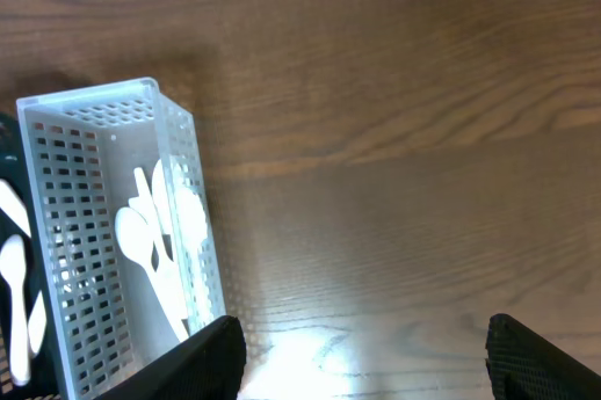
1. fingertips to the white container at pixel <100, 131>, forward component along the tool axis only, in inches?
12.6 inches forward.
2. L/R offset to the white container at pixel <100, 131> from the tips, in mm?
Something like 277 millimeters left.
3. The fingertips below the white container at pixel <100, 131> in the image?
Yes.
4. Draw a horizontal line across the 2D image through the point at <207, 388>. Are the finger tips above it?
Yes.
